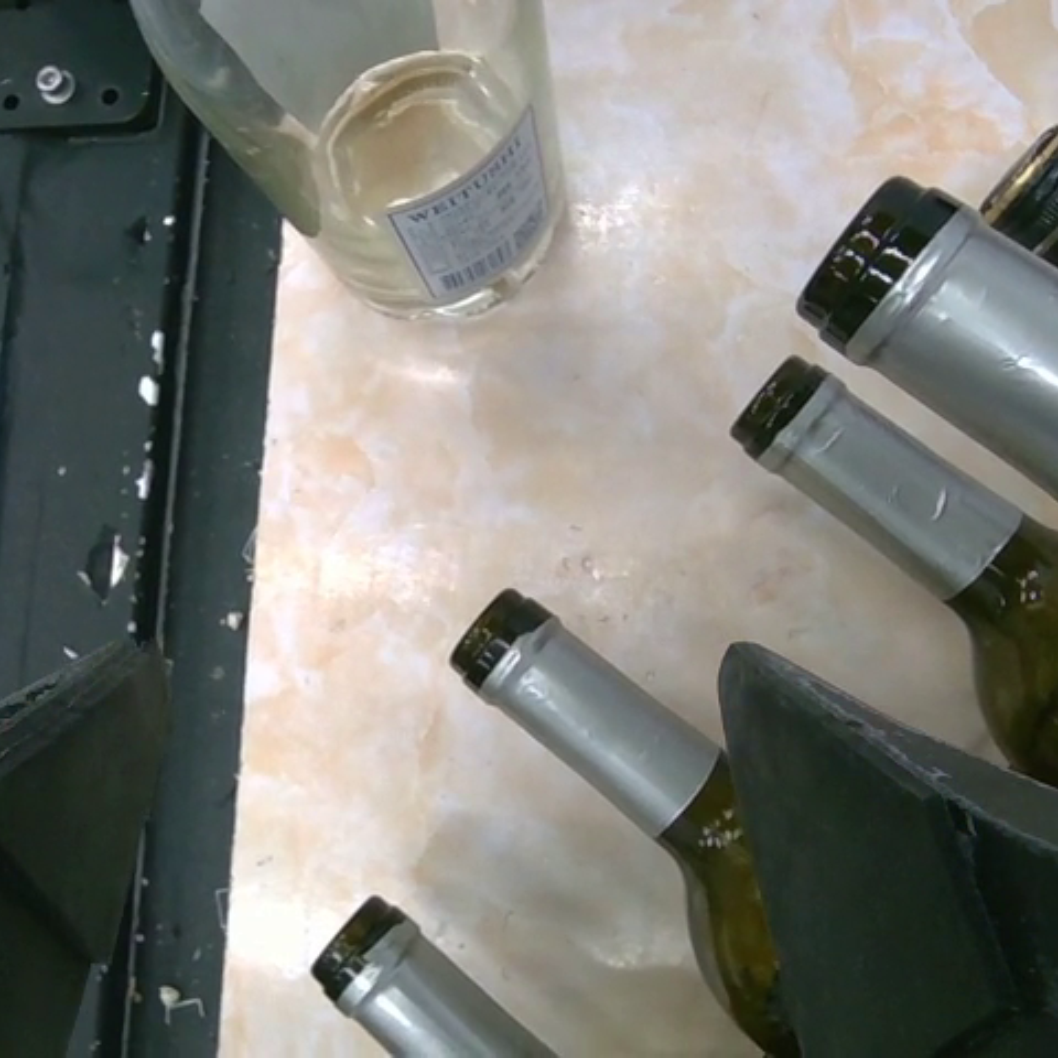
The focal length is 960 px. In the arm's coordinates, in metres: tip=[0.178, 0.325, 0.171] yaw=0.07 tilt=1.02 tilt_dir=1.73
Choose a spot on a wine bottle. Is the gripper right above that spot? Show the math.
Wine bottle: pixel (532, 671)
Where the gripper would land: (495, 668)
Gap right in the image ≈ 0.009 m
Gap up in the image ≈ -0.001 m
Image right, in the arm's axes = (cos(yaw), sin(yaw)) = (cos(0.07), sin(0.07)) = (0.998, 0.070)
Image up, in the arm's axes = (-sin(yaw), cos(yaw)) = (-0.070, 0.998)
Move = gap right × image right + gap up × image up = 0.009 × (0.998, 0.070) + (-0.001) × (-0.070, 0.998) = (0.009, 0.000) m
Goal = tip + move = (0.178, 0.325) + (0.009, 0.000) = (0.187, 0.325) m
Length of the move = √(0.009² + 0.000²) = 0.009 m
Lined up (within 0.02 m)? 0.009 < 0.02, so yes
